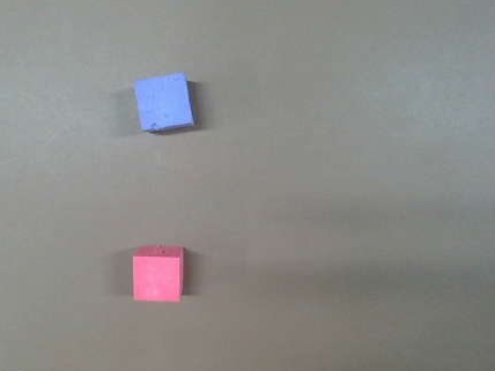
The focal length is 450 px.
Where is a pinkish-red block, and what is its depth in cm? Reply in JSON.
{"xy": [156, 264], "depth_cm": 57.1}
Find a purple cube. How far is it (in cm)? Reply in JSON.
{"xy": [164, 106], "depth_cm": 53.6}
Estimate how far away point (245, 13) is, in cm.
56.5
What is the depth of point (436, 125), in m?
0.576
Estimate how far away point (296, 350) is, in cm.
64.4
